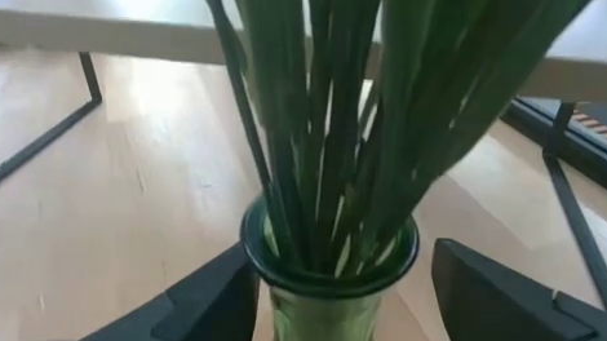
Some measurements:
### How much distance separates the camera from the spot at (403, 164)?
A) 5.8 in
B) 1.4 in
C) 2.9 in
C)

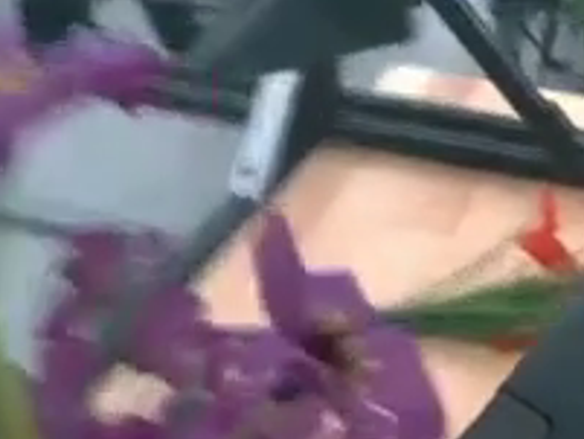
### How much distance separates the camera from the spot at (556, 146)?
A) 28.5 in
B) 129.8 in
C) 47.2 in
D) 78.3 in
A)

